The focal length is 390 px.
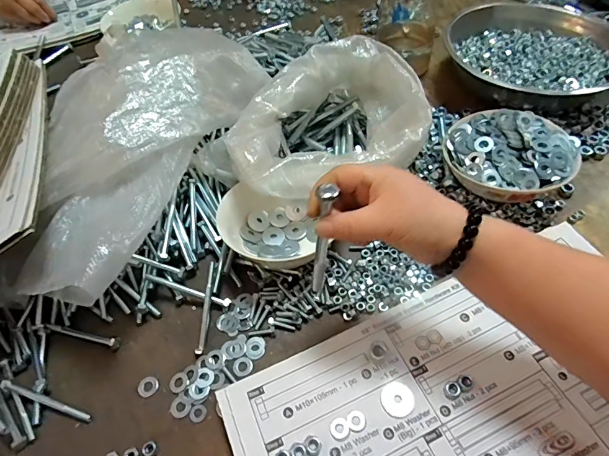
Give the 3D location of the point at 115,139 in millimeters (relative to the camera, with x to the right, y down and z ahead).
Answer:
(-208, -98, 433)

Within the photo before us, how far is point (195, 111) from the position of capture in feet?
1.576

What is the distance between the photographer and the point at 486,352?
0.368m

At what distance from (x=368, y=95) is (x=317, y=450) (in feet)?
1.361

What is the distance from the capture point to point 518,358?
0.361 metres

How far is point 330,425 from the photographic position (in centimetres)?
34.4

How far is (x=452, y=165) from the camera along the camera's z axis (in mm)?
454

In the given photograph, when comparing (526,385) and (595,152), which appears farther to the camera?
(595,152)

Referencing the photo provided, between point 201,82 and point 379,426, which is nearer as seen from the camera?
point 379,426

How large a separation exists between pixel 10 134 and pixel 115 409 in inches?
13.51

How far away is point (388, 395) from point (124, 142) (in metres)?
0.378

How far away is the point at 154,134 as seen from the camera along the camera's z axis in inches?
17.50

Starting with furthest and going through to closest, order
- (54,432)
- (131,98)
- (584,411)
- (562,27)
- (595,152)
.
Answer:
(562,27) > (595,152) > (131,98) > (54,432) > (584,411)

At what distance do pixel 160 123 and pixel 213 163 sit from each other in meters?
0.078

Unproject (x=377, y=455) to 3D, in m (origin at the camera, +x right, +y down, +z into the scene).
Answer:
(0.061, 0.190, 0.328)

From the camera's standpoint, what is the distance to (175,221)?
19.07 inches

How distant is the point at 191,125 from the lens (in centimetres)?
47.3

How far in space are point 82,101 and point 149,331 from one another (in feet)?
0.954

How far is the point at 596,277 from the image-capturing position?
0.842 ft

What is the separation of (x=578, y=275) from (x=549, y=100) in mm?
366

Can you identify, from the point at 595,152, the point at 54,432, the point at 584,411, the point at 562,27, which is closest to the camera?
the point at 584,411

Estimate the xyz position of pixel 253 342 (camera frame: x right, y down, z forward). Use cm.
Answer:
(-5.4, 12.1, 41.5)

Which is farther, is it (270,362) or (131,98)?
(131,98)
